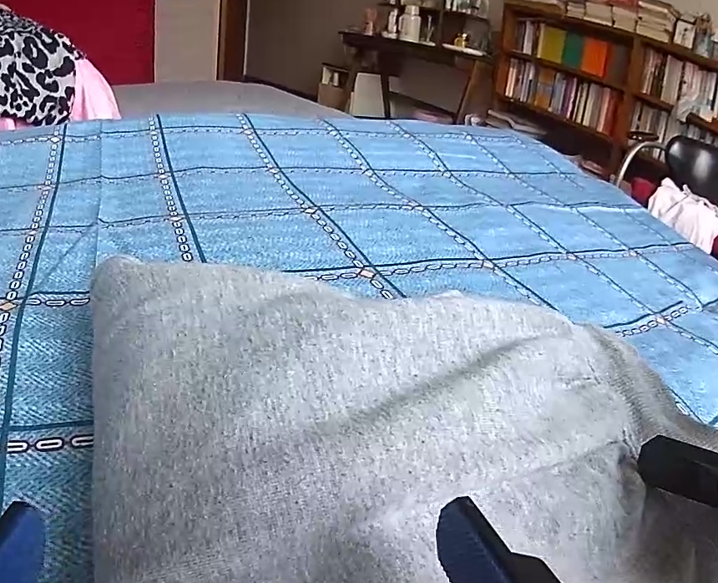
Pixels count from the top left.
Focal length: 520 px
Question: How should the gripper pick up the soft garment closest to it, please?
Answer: It should pinch a raised fold or an edge of the cloth and lift slowly, taking care not to grab the sheet underneath.

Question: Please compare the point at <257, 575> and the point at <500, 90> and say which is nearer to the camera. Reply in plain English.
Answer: Comparing how far the point at <257, 575> and the point at <500, 90> are from the camera, the nearer is the point at <257, 575>.

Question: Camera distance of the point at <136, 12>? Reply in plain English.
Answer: In this image, the depth of the point at <136, 12> is roughly 289.4 cm.

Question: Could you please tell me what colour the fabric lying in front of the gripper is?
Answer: The fabric in front of the gripper is light grey.

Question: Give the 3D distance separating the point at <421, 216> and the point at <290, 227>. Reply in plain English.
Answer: The distance from the point at <421, 216> to the point at <290, 227> is 15.7 cm.

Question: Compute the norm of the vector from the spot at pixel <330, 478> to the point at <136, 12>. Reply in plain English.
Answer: The distance of the spot at pixel <330, 478> from the point at <136, 12> is about 367.4 cm.

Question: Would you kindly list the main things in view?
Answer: In view are a piece of folded cloth, a bed with a checked sheet, shelves full of books, a dark wooden table with items on it, a black chair, some leopard-print and pink fabric, and parts of the gripper.

